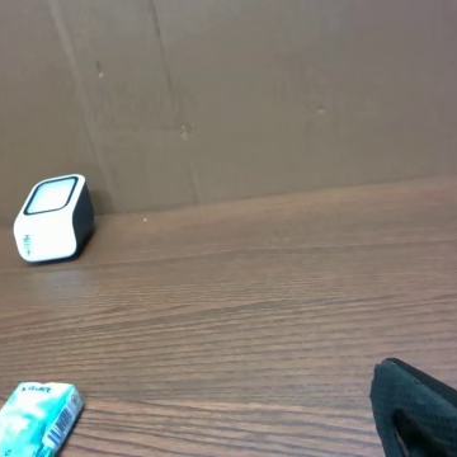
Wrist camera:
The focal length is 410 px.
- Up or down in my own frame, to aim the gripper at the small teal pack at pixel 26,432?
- down
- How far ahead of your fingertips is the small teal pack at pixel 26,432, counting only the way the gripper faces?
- 13.1 cm
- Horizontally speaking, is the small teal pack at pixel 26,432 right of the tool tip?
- no
